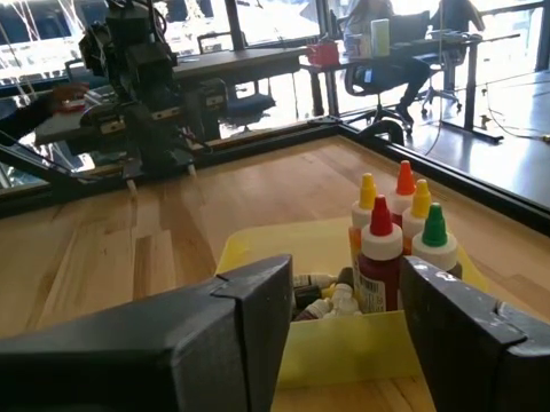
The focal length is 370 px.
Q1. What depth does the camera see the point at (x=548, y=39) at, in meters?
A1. ~4.211 meters

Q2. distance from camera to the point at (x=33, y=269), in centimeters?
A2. ~49.0 centimeters

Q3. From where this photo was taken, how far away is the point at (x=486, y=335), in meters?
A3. ~0.059 meters

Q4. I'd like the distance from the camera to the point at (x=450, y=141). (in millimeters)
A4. ~2982 millimeters

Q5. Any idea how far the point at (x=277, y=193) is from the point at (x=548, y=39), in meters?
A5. ~5.367 meters

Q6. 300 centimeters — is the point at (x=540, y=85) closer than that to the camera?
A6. no

